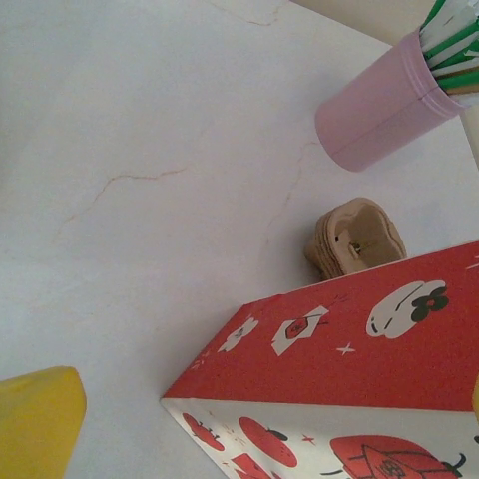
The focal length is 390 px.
how far forward must the claw go to be level with the pink cup
I need it in mm.
Answer: 372 millimetres
Is the pink cup right of the gripper or left of it?
Answer: Right
